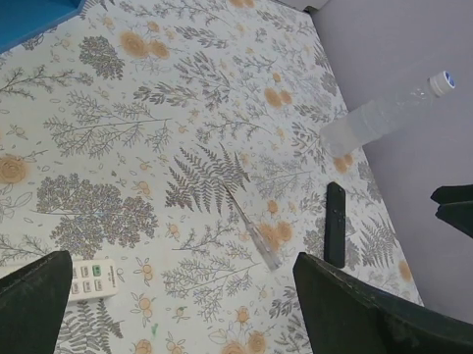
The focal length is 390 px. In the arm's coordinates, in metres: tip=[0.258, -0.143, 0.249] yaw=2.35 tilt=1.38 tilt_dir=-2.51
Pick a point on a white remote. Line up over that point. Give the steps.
White remote: pixel (94, 280)
Spot straight below the gripper: (23, 334)
Offset right in the image ≈ 0.048 m
Offset up in the image ≈ 0.049 m
Image right, in the arm's axes = (cos(yaw), sin(yaw)) = (cos(2.35), sin(2.35)) = (-0.703, 0.711)
Image up, in the arm's axes = (-sin(yaw), cos(yaw)) = (-0.711, -0.703)
Move = offset right × image right + offset up × image up = 0.048 × (-0.703, 0.711) + 0.049 × (-0.711, -0.703) = (-0.069, 0.000) m
Goal = tip + move = (0.258, -0.143) + (-0.069, 0.000) = (0.189, -0.143) m
Distance to move = √((-0.069)² + 0.000²) = 0.069 m
Lined up before moving (within 0.02 m)? 0.069 ≥ 0.02, so no
